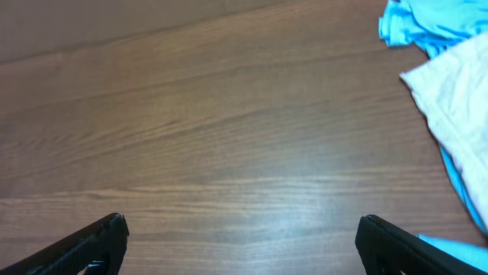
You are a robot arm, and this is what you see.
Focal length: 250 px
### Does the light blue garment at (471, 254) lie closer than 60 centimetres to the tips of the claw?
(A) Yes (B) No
(A)

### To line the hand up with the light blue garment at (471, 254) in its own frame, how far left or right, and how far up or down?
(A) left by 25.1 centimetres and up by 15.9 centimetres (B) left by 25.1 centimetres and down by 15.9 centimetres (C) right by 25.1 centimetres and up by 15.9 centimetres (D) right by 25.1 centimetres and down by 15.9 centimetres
(D)

